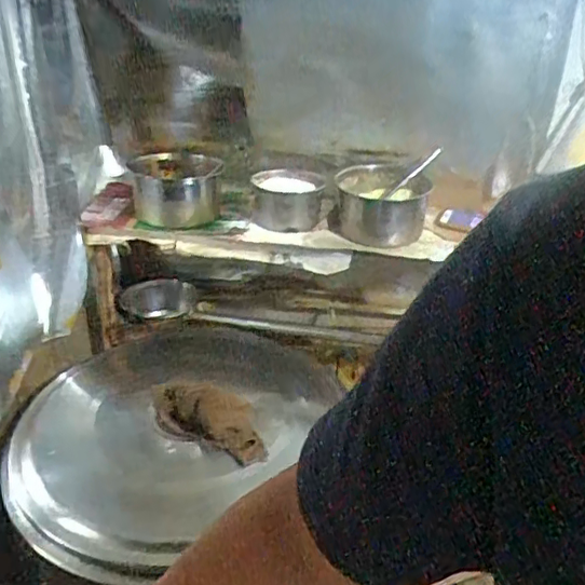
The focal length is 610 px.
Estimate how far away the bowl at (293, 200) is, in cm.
114.0
